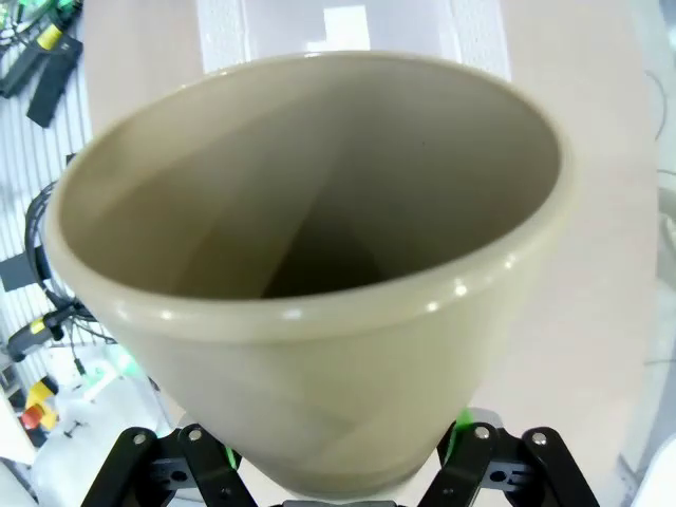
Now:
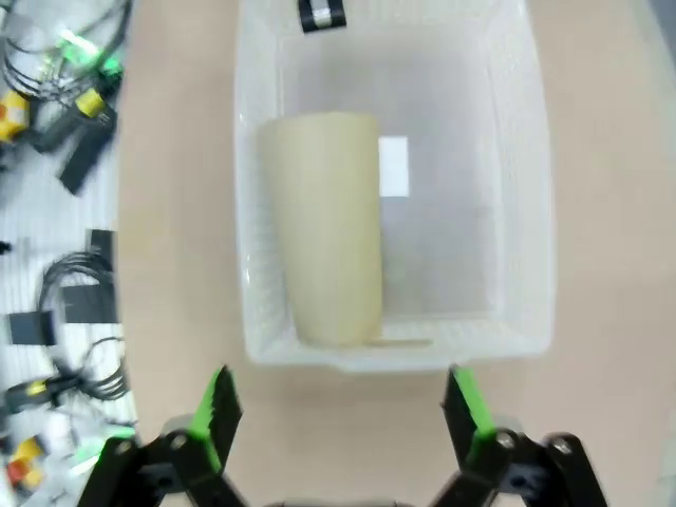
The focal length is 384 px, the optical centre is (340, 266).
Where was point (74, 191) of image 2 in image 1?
[46, 124]
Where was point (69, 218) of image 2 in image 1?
[44, 151]
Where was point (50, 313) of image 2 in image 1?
[41, 247]
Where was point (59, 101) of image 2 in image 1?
[19, 45]
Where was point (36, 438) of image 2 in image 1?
[43, 380]
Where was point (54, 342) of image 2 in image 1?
[48, 275]
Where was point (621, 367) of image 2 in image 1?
[598, 223]
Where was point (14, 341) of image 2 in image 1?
[7, 289]
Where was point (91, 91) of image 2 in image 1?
[50, 27]
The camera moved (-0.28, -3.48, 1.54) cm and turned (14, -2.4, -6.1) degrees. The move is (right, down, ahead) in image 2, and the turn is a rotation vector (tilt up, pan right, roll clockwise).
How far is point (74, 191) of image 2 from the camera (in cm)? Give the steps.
Same point in image 1: (46, 124)
Lens distortion: too large to triangulate
Depth ~ 50.7 cm
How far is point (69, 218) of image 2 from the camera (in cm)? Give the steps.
Same point in image 1: (44, 151)
Lens distortion: too large to triangulate
Depth ~ 51.4 cm
